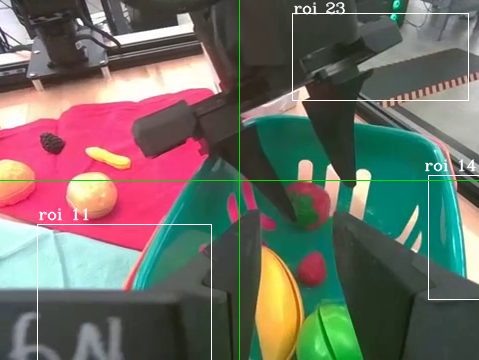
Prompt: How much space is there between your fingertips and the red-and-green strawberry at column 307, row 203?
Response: 18 centimetres

